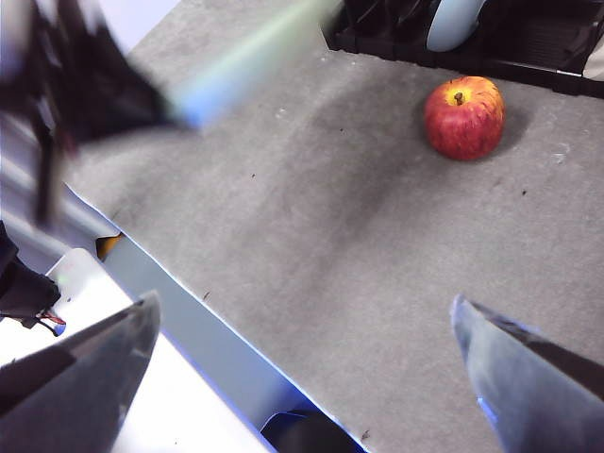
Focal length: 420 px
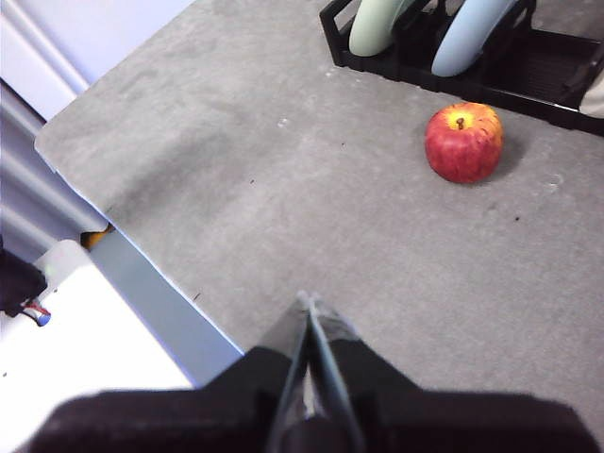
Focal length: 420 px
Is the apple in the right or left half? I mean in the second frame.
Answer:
Right.
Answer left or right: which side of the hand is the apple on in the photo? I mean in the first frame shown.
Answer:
Right.
